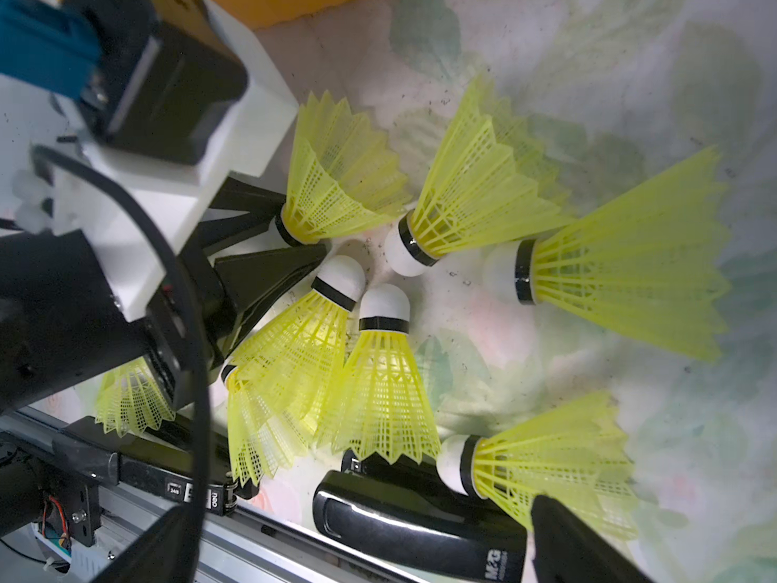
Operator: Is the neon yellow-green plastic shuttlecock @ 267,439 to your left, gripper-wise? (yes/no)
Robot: Yes
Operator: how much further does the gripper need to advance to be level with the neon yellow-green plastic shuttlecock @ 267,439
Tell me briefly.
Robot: Around 8.4 centimeters forward.
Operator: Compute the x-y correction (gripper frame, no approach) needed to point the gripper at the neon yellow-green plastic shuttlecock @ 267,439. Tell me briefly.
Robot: Move 4.9 centimeters left and 5.9 centimeters down.
